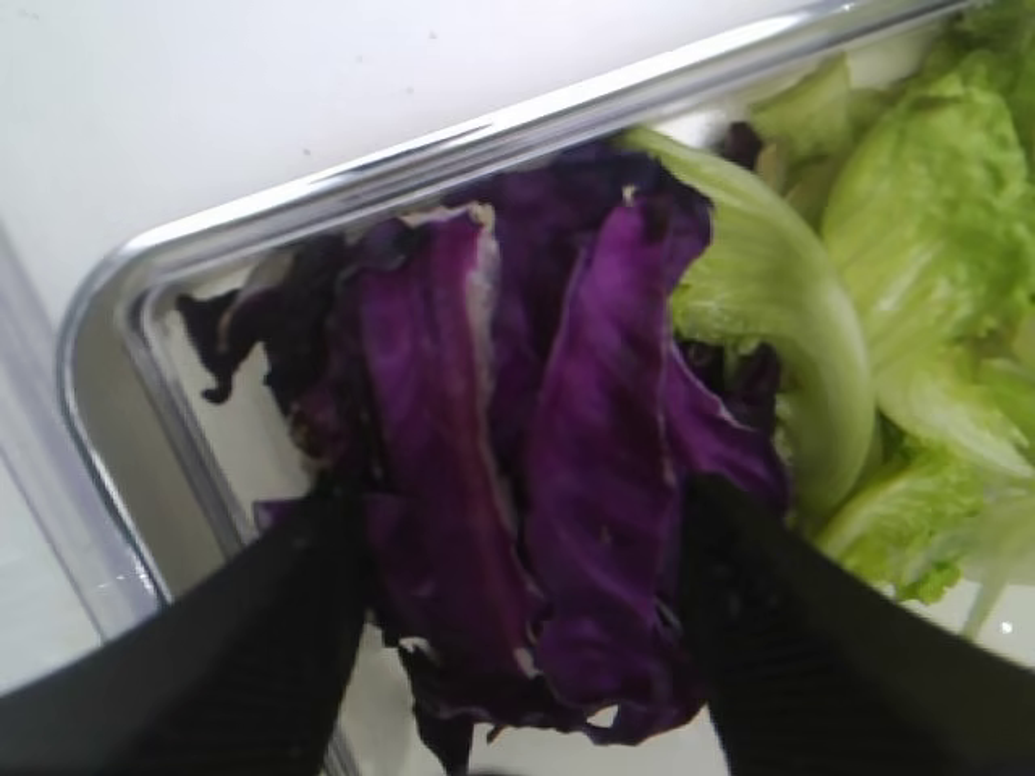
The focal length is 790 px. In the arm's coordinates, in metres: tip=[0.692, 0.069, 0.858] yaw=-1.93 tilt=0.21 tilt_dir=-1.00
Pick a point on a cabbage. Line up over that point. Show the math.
Cabbage: at (532, 484)
Going straight down, the gripper lands at: (506, 474)
Gap right in the image ≈ 0.005 m
Gap up in the image ≈ -0.002 m
Image right, in the arm's axes = (cos(yaw), sin(yaw)) = (cos(-1.93), sin(-1.93)) = (-0.352, -0.936)
Image up, in the arm's axes = (-sin(yaw), cos(yaw)) = (0.936, -0.352)
Move = gap right · image right + gap up · image up = 0.005 · (-0.352, -0.936) + (-0.002) · (0.936, -0.352) = (-0.004, -0.004) m
Goal = tip + move = (0.692, 0.069) + (-0.004, -0.004) = (0.688, 0.065) m
Length of the move = √((-0.004)² + (-0.004)²) = 0.006 m
Lined up already (within 0.02 m)? 0.006 < 0.02, so yes
